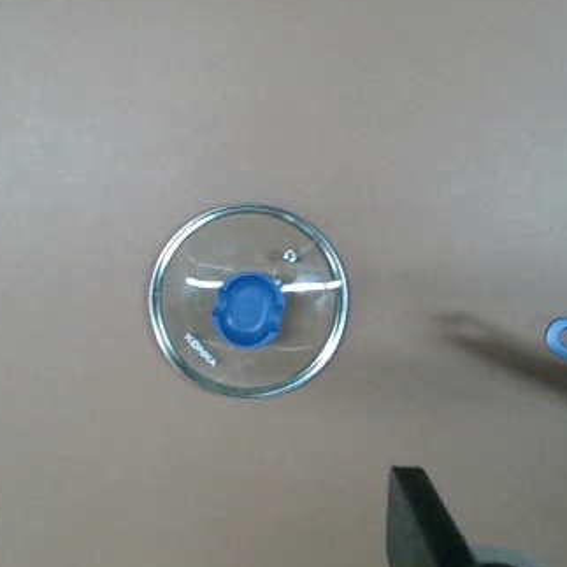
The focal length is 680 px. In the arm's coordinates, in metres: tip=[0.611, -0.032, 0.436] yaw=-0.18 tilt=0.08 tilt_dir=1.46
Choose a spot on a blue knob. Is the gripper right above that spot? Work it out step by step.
Blue knob: pixel (248, 311)
Where the gripper would land: (223, 322)
Error right in the image ≈ 0.020 m
Error up in the image ≈ 0.009 m
Image right, in the arm's axes = (cos(yaw), sin(yaw)) = (cos(-0.18), sin(-0.18)) = (0.984, -0.179)
Image up, in the arm's axes = (-sin(yaw), cos(yaw)) = (0.179, 0.984)
Move = error right × image right + error up × image up = 0.020 × (0.984, -0.179) + 0.009 × (0.179, 0.984) = (0.021, 0.005) m
Goal = tip + move = (0.611, -0.032) + (0.021, 0.005) = (0.632, -0.027) m
Distance to move = √(0.021² + 0.005²) = 0.022 m
Lined up (within 0.02 m)? 0.022 ≥ 0.02, so no
